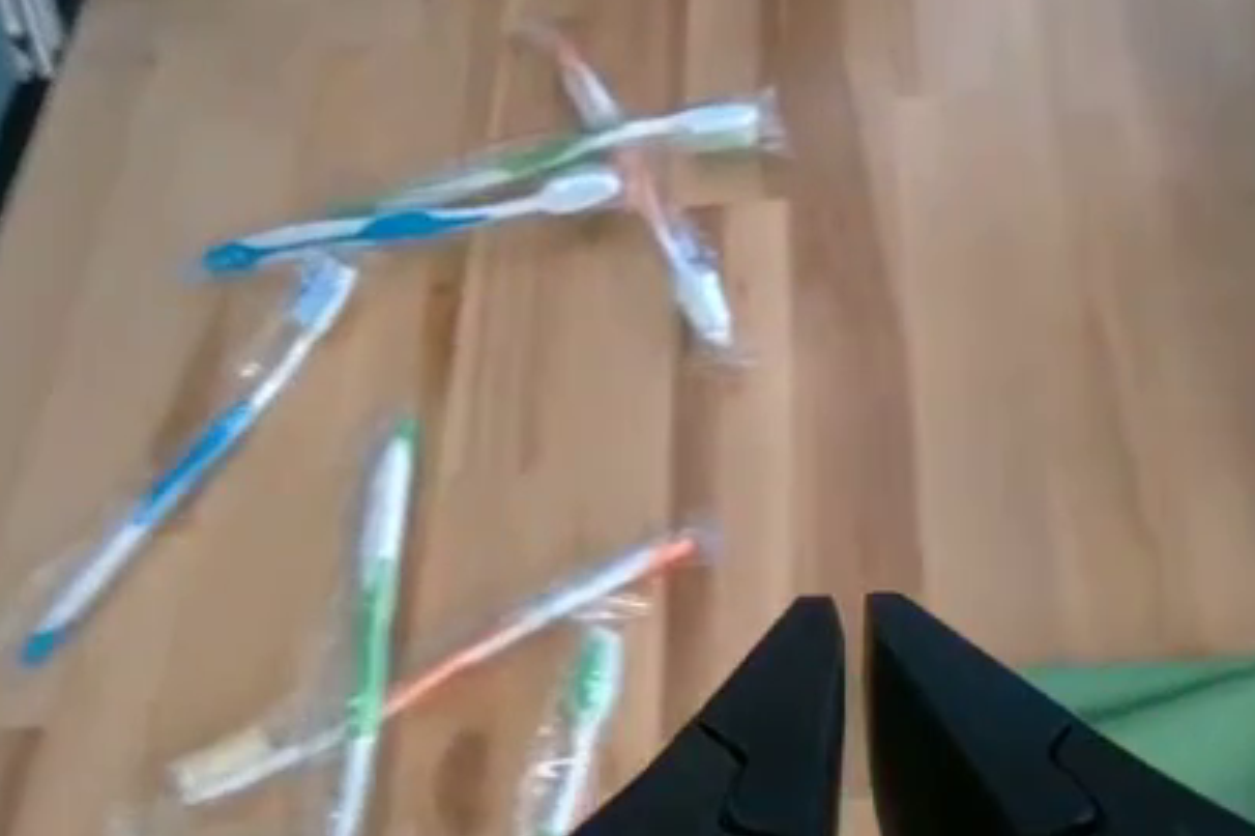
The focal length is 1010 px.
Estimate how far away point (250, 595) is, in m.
0.355
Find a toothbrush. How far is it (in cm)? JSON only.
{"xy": [324, 290], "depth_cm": 40.7}
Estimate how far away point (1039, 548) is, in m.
0.332
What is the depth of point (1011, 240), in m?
0.382
